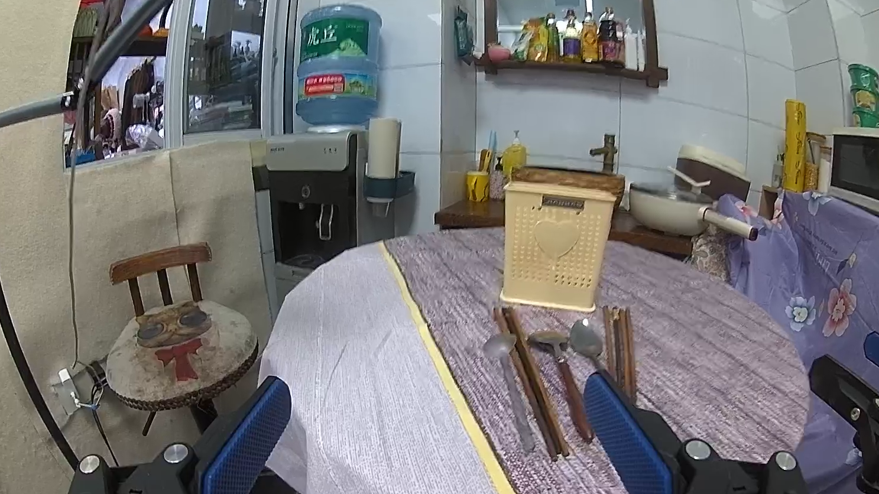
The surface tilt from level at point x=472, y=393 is 0 degrees.
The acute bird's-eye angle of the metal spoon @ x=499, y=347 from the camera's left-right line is 83 degrees.
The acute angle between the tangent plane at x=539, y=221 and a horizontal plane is 90 degrees.
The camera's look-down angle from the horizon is 16 degrees.
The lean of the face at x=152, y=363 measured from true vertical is 87 degrees.
